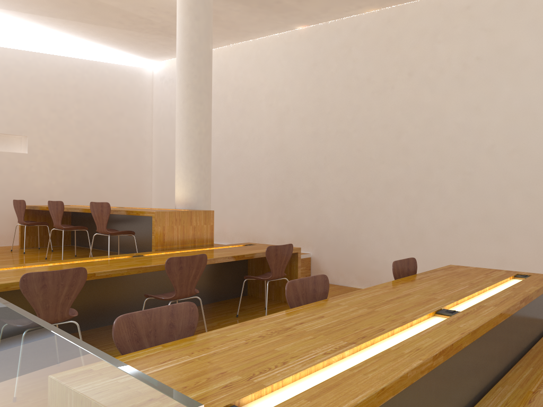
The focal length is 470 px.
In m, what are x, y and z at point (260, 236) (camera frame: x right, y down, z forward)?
(-0.16, 0.49, 7.02)

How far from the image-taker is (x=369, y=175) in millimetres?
5832

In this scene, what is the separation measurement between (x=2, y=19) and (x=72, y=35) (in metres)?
0.96

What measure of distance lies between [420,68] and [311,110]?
1563 mm

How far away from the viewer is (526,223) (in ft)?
15.4

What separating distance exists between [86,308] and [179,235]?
115 centimetres

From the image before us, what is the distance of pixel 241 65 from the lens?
287 inches

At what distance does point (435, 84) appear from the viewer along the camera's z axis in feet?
17.4

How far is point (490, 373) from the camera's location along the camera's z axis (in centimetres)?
211

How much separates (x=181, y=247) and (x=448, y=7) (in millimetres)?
3907

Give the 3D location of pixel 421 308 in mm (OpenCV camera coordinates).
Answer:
(719, 502, 2256)

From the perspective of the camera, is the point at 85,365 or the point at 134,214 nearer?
the point at 85,365

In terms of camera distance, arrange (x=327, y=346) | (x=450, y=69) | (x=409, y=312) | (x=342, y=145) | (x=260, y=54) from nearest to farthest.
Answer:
(x=327, y=346) < (x=409, y=312) < (x=450, y=69) < (x=342, y=145) < (x=260, y=54)

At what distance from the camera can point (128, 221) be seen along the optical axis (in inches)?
240

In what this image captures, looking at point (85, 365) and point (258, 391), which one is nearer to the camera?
point (85, 365)

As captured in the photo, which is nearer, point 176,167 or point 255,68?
point 176,167

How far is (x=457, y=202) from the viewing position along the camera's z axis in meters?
5.13

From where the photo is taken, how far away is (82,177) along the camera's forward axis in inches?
306

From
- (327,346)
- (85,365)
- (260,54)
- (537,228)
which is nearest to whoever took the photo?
(85,365)

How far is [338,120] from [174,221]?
266 centimetres

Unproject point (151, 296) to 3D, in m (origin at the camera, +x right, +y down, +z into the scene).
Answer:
(-0.87, 0.68, 3.44)

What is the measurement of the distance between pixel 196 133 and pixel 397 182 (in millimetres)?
2438

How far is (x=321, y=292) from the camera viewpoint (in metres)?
2.63
